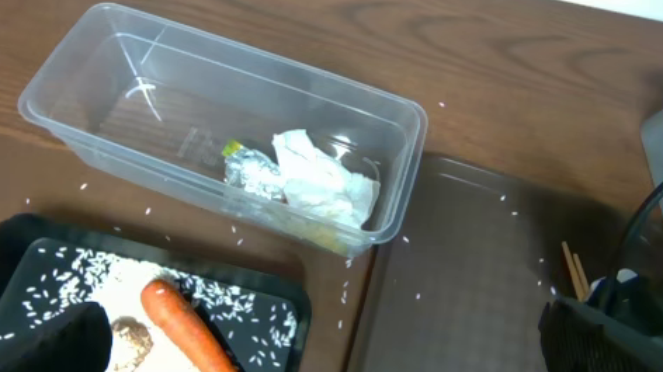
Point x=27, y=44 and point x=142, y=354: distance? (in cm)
36.9 cm
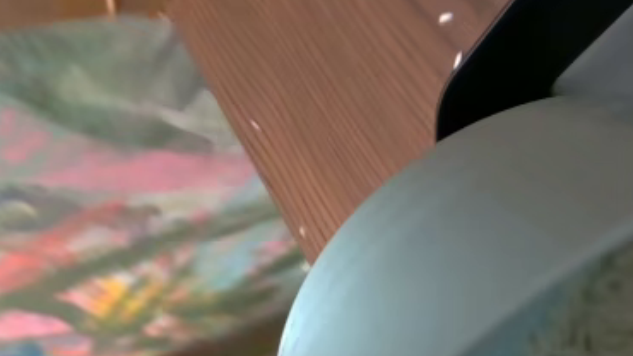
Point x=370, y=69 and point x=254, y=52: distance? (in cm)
11.2 cm
